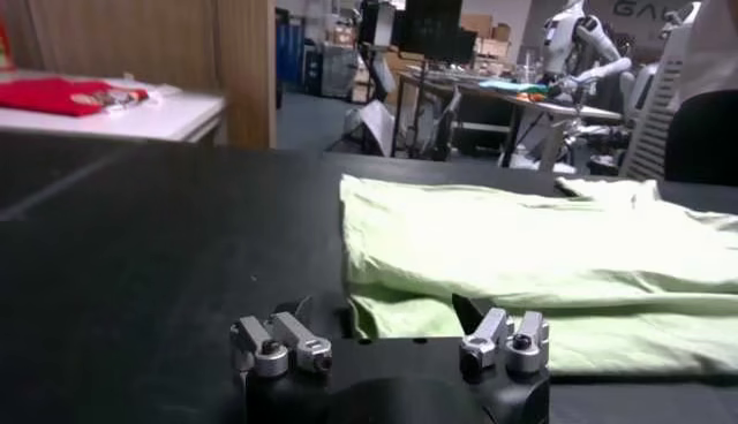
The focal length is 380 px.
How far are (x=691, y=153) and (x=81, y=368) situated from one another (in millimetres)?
1242

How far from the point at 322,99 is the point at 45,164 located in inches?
227.65

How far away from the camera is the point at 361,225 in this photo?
0.392 meters

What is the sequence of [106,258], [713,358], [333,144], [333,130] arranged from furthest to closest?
[333,130], [333,144], [106,258], [713,358]

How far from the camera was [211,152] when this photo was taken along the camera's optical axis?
55.5 centimetres

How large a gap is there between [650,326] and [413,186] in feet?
0.996

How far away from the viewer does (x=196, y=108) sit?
0.849 metres

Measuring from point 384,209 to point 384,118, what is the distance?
3.136 metres

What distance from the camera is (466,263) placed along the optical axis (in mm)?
347

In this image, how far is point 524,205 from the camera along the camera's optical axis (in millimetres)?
491

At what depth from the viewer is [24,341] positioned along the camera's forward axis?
0.723 ft

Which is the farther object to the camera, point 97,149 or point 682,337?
point 97,149

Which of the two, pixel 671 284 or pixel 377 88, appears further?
pixel 377 88

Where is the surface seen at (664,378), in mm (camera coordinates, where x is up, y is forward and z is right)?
(-108, 246, 194)

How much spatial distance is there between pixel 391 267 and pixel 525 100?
162.9cm

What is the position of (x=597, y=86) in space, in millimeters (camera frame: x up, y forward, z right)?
(841, 2502, 1519)

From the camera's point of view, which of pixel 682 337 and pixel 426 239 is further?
pixel 426 239

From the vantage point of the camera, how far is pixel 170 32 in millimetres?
1228

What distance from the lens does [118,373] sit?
0.208 metres

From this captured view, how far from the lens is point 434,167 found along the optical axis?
609 mm

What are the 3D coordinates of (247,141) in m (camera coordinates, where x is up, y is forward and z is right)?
(0.216, 1.136, -0.369)

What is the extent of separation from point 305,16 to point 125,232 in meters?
7.798

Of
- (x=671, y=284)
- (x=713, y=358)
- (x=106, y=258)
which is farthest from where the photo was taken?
(x=671, y=284)
